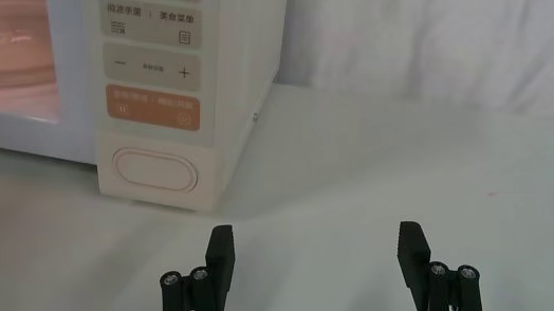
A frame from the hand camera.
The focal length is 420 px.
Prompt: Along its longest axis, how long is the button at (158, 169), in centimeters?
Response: 5.7 centimeters

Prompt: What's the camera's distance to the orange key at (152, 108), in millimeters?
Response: 251 millimeters

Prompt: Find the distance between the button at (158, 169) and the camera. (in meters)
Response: 0.270 meters

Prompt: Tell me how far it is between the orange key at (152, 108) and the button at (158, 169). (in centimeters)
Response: 4.5 centimeters

